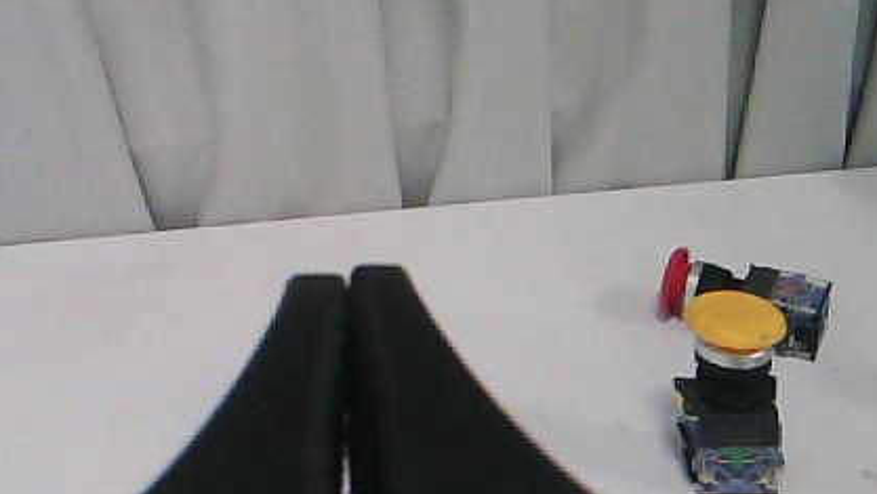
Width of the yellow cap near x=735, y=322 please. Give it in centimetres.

Just about 3.7 cm.

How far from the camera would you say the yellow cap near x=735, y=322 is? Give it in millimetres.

Depth: 401 mm.

